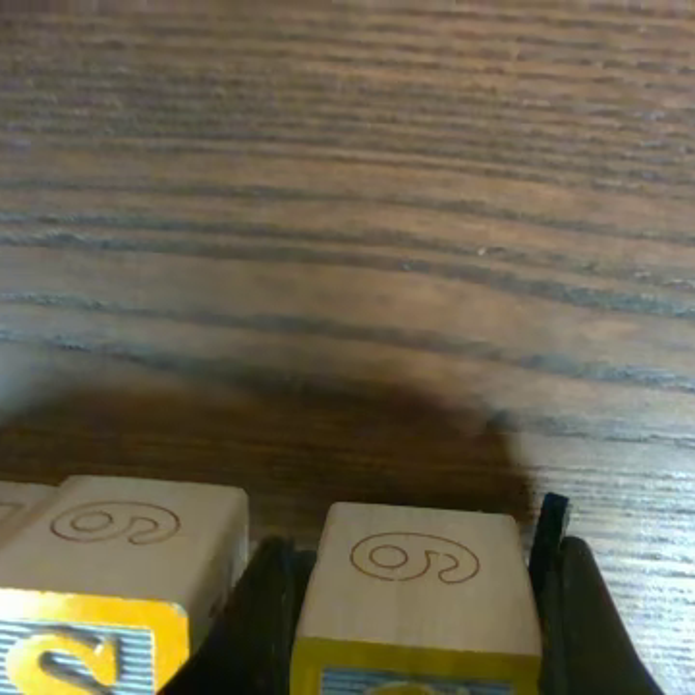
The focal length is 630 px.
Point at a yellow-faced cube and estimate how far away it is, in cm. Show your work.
Location: (417, 616)
Endpoints: (305, 599), (533, 599)
Span in the image = 533 - 305 = 228 px
Actual span ~ 2.7 cm
Depth = focal length * actual span / span in the image = 630 * 2.7 / 228 = 7.5 cm
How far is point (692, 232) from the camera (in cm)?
9.3
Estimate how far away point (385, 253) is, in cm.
9.4
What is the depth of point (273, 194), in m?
0.093
